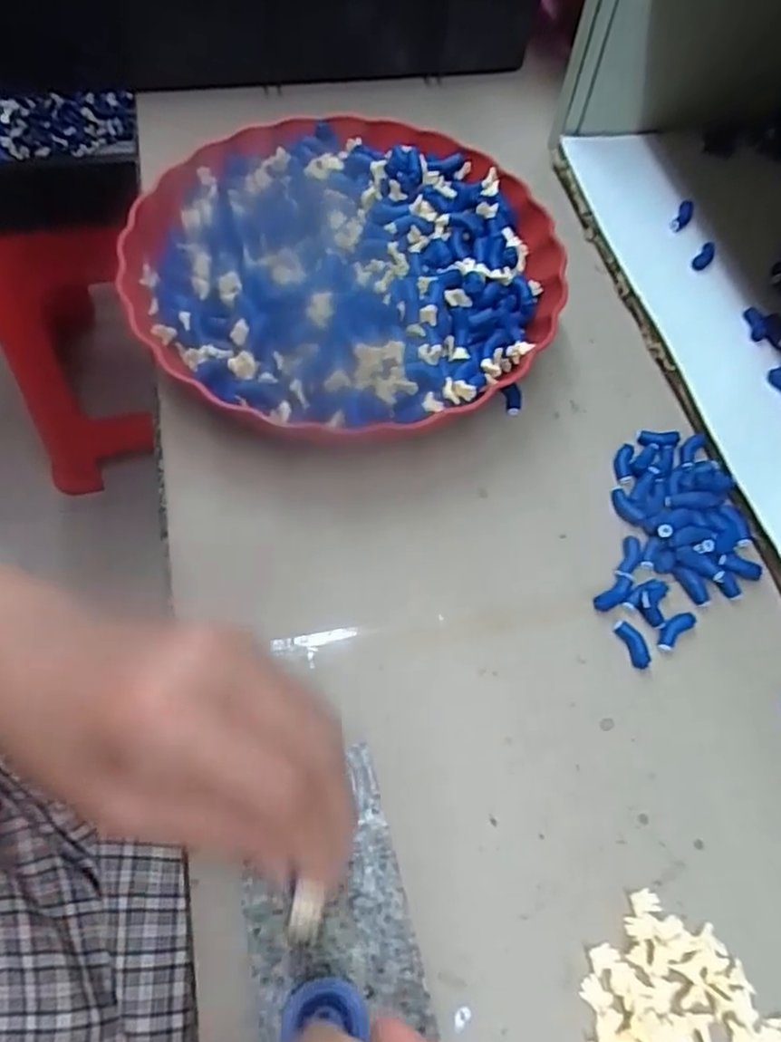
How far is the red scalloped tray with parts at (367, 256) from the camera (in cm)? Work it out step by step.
Edge pixels: (115, 278), (566, 278)
Actual size ≈ 26.6 cm
Apparent size = 566 - 115 = 451 px
Focal length ≈ 680 px
Depth = focal length · actual size / apparent size = 680 · 26.6 / 451 = 40.1 cm
